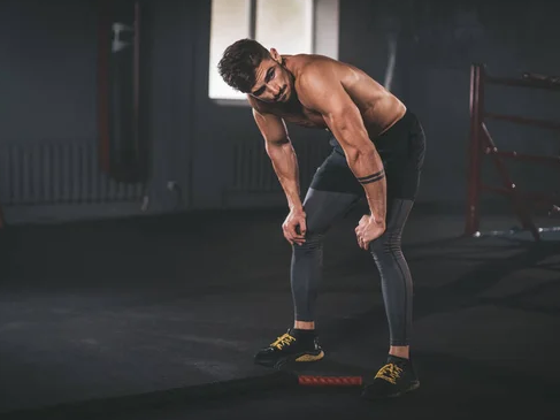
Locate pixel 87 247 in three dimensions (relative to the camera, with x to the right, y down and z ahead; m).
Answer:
(-1.57, 0.31, 7.56)

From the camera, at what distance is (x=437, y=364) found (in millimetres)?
4021

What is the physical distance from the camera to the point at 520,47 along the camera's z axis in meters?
13.3

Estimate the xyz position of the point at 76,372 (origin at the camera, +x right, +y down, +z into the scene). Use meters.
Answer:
(-0.82, 0.66, 3.74)

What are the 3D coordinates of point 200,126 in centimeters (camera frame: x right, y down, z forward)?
(-91, -96, 1063)

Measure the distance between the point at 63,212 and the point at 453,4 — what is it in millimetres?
5945

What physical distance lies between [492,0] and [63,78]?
248 inches

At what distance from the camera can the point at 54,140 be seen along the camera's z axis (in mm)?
9596

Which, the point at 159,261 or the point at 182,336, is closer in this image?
the point at 182,336

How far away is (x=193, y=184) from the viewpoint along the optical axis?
34.8ft

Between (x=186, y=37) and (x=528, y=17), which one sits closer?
(x=186, y=37)

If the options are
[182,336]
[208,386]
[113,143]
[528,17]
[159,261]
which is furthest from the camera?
[528,17]

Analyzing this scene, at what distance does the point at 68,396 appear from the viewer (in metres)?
3.39

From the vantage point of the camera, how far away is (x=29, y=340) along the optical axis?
4315 millimetres

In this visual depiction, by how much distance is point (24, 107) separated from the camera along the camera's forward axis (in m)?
9.41

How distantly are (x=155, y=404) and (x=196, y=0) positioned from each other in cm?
774

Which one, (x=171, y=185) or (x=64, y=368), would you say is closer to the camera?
(x=64, y=368)

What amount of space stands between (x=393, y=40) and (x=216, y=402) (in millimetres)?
8904

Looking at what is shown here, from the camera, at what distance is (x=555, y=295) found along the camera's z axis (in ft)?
18.8

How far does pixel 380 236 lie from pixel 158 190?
278 inches

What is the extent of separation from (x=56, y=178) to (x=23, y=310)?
4674mm

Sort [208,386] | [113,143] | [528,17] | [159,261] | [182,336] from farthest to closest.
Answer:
1. [528,17]
2. [113,143]
3. [159,261]
4. [182,336]
5. [208,386]

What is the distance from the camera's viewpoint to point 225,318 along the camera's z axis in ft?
16.1
